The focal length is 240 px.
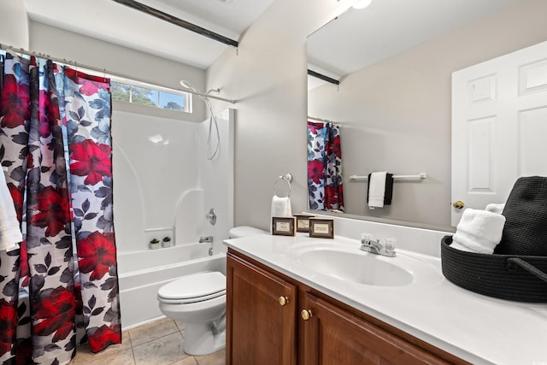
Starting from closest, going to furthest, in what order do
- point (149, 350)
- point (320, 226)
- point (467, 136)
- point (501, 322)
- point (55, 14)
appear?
point (501, 322), point (467, 136), point (320, 226), point (149, 350), point (55, 14)

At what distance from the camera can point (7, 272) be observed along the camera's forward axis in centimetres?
132

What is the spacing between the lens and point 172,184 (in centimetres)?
286

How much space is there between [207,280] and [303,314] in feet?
3.63

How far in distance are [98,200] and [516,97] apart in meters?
2.24

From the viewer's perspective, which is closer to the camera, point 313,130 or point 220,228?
point 313,130

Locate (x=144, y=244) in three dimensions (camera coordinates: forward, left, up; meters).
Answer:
(2.62, 1.42, -0.69)

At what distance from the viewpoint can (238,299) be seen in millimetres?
1132

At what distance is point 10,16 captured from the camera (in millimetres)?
1538

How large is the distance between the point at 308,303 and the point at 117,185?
2.49 meters

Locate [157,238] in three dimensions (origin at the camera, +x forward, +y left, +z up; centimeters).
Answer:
(271, 132, -63)

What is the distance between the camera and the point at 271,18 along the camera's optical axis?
189cm

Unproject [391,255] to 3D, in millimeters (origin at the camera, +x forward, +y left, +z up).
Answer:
(1007, -501, -308)

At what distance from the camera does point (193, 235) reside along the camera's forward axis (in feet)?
9.41

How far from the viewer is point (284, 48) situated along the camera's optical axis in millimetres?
1767

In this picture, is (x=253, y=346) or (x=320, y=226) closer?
(x=253, y=346)

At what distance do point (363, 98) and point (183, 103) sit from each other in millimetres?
2526

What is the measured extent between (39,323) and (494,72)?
8.49ft

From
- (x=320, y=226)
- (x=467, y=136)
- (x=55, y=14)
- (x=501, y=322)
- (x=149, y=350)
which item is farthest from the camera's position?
(x=55, y=14)

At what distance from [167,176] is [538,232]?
9.71 ft

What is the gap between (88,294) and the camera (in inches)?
62.6

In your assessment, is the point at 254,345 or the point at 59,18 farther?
the point at 59,18

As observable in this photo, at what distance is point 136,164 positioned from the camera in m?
2.62
